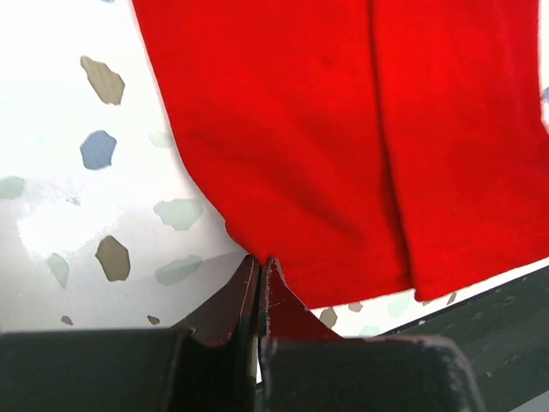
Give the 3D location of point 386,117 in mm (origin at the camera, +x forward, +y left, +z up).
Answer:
(160, -51, 44)

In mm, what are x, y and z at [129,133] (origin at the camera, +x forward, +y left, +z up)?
(131, 59, 30)

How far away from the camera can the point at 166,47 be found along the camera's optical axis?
12.6 centimetres

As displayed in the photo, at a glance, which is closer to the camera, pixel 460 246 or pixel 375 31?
pixel 375 31

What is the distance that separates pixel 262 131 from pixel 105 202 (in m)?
0.069

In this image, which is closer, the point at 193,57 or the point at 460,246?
the point at 193,57

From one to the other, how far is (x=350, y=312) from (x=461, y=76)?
138 millimetres

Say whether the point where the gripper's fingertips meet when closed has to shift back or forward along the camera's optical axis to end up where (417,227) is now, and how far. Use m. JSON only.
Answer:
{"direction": "forward", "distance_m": 0.029}

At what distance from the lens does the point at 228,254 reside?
0.156 metres

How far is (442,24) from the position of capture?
0.159 meters

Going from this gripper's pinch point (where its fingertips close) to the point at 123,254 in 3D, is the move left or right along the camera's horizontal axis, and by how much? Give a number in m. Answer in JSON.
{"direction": "left", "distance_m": 0.058}

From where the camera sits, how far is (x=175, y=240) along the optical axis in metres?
0.146

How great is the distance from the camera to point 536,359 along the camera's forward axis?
257 millimetres

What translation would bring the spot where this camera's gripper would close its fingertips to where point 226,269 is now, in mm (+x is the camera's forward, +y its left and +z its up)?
(9, 17, -4)

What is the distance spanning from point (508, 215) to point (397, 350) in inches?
7.95

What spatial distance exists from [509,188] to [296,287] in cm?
13.7

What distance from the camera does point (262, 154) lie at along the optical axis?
5.58 inches

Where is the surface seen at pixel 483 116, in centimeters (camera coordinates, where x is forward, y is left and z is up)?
(17.9, -11.0, 5.0)

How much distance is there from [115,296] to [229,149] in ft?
0.262

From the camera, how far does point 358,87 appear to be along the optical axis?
0.154 meters

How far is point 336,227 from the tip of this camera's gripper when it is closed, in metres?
0.042

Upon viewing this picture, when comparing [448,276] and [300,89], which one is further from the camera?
[448,276]

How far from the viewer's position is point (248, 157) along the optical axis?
0.142 m

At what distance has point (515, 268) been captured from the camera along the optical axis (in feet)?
0.700

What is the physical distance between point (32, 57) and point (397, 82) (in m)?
0.149

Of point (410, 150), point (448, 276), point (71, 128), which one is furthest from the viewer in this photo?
point (448, 276)

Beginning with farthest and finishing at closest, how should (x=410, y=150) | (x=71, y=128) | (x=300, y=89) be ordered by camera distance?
(x=410, y=150)
(x=300, y=89)
(x=71, y=128)
